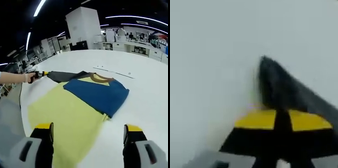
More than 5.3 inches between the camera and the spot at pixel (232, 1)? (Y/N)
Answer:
Y
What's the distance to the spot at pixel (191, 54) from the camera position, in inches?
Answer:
5 inches
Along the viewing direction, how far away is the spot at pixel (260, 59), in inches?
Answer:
7 inches
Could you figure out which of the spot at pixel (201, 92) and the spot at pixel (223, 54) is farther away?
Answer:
the spot at pixel (223, 54)
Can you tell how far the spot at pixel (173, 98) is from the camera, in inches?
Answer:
4 inches
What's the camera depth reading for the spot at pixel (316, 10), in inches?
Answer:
15 inches
